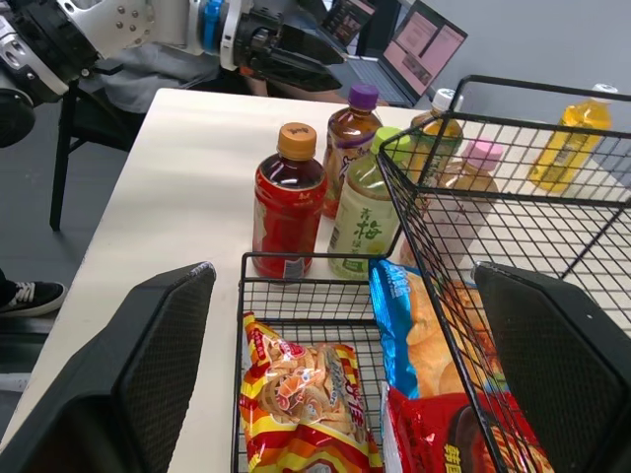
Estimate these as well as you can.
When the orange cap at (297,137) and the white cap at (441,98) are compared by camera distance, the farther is the white cap.
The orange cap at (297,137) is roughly 2.8 cm across.
